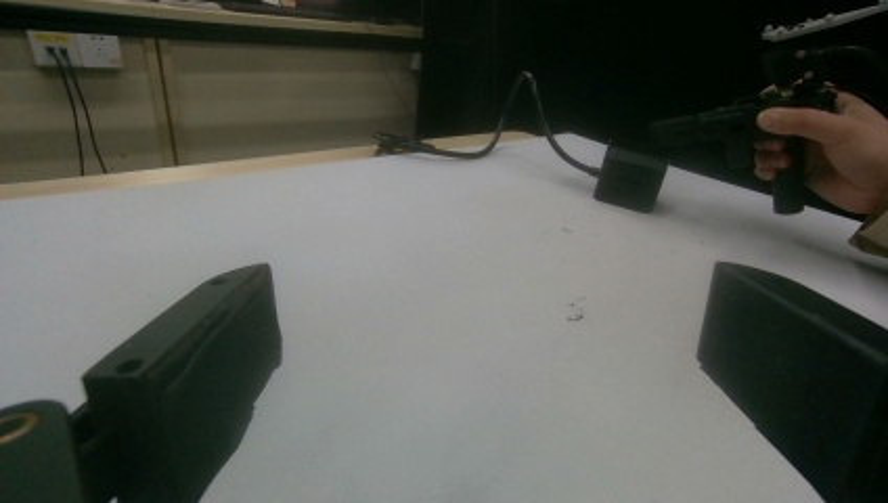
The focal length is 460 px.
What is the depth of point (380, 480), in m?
0.167
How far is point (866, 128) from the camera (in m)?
0.349
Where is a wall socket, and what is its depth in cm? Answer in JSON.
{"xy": [72, 51], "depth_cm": 107.6}
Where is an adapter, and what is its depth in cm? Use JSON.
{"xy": [631, 179], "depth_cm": 44.1}
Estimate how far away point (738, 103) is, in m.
0.407
